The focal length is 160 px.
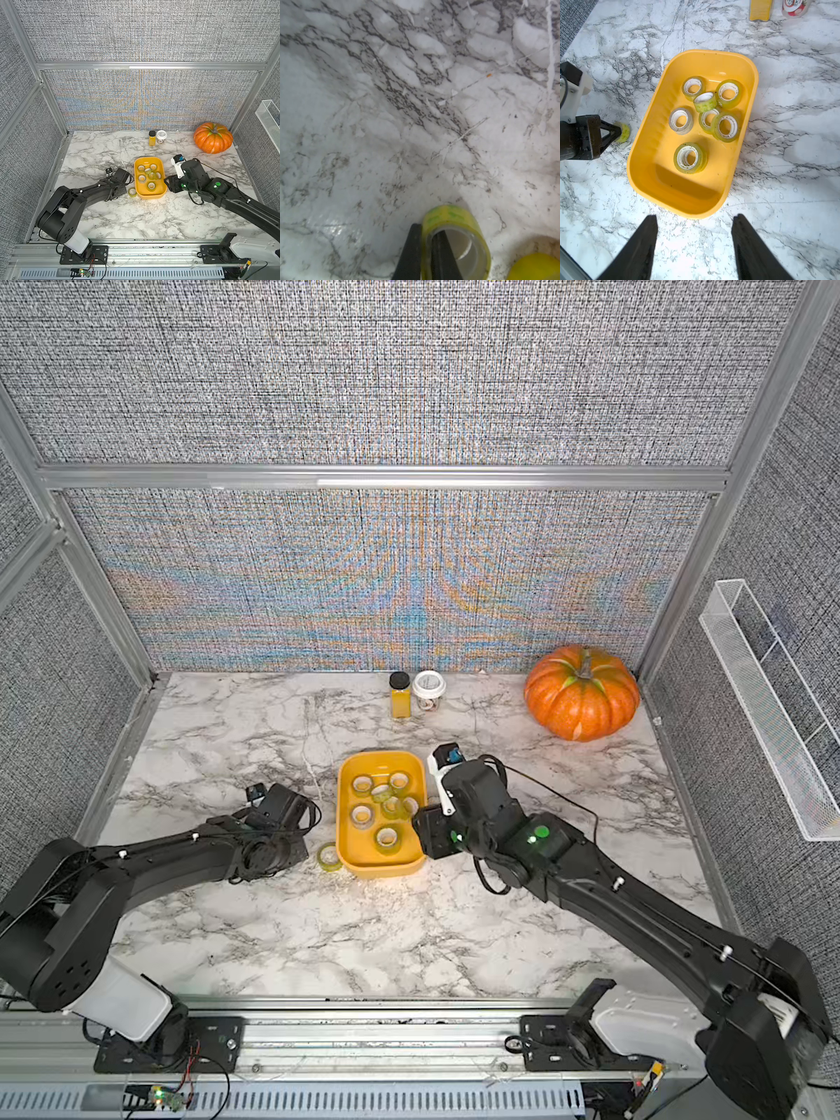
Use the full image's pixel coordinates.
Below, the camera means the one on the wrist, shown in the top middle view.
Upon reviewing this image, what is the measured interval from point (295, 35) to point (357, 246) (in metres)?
0.105

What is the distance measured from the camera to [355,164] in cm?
8.4

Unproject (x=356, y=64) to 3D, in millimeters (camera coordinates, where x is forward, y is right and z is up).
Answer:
(82, -33, 36)

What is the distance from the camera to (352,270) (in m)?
0.084

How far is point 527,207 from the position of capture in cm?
9.0

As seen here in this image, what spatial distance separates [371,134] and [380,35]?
0.158 feet

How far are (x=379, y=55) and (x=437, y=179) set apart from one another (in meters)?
0.069

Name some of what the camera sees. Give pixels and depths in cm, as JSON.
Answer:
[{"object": "table", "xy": [340, 120], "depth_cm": 8.3}, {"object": "loose roll", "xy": [452, 217], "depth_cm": 7.7}]

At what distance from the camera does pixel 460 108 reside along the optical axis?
86 mm

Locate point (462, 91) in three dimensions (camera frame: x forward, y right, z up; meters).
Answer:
(0.086, 0.024, 0.025)

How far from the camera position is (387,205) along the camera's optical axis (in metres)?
0.085

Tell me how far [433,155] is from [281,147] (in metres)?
0.078

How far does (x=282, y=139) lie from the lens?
0.265 ft

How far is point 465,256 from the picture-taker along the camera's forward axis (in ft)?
0.279

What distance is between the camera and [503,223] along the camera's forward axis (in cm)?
8.9
